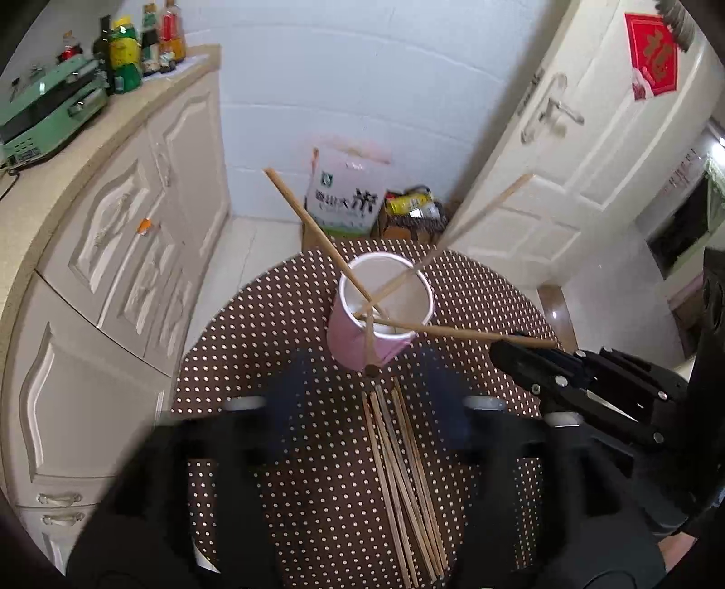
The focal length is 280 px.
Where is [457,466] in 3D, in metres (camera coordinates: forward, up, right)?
(0.247, -0.208, 0.104)

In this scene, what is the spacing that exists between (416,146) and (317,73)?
1.419ft

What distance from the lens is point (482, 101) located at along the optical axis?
0.737m

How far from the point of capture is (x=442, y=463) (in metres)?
0.247

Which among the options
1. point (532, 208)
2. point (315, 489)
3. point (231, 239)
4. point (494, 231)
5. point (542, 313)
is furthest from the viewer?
point (542, 313)

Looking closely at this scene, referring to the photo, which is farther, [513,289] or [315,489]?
[513,289]

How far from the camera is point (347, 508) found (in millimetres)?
205

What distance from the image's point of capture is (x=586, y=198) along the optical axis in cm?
80.8

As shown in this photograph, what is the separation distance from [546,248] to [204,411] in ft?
4.448

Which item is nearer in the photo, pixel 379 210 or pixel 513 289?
pixel 513 289

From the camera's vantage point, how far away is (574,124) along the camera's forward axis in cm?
55.0

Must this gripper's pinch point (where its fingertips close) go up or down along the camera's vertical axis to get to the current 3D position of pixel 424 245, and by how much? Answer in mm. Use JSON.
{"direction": "up", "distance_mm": 85}

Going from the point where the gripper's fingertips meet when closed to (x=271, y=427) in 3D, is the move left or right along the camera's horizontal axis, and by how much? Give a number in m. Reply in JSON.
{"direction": "left", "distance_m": 0.025}

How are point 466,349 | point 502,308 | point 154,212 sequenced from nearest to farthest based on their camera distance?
point 466,349 → point 502,308 → point 154,212

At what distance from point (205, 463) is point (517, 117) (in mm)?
920

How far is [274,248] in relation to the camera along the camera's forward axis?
1.180 meters

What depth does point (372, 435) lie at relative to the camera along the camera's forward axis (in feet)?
0.821

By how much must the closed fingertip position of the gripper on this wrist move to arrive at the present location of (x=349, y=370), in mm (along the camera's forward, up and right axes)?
(156, -62, -15)

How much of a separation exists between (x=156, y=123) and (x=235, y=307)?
53.8cm

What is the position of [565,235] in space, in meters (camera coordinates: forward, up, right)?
(1.010, 0.200, 0.907)

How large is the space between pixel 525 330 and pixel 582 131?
70.4cm

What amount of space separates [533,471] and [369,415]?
24.2 cm

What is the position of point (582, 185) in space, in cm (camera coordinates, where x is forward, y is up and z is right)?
(75.5, 34.9, 81.2)

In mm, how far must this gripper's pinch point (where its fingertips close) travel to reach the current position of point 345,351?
132

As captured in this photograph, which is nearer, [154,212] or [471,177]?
[154,212]

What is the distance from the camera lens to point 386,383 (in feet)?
0.944

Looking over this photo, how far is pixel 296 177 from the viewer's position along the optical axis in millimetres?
1044
